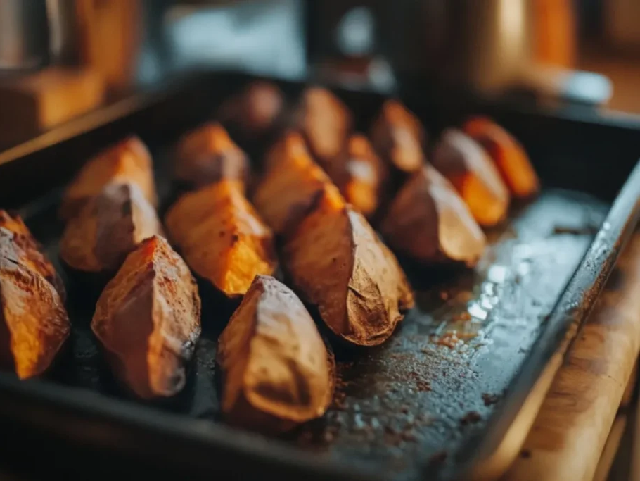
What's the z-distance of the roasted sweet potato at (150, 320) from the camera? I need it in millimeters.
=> 548 millimeters.
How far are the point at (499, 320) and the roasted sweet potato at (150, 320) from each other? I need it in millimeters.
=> 194 millimeters.
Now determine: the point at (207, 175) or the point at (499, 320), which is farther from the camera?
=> The point at (207, 175).
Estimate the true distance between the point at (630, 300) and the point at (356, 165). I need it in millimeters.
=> 198 millimeters.
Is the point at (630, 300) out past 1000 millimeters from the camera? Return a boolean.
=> False
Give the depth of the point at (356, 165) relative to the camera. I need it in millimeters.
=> 744 millimeters.
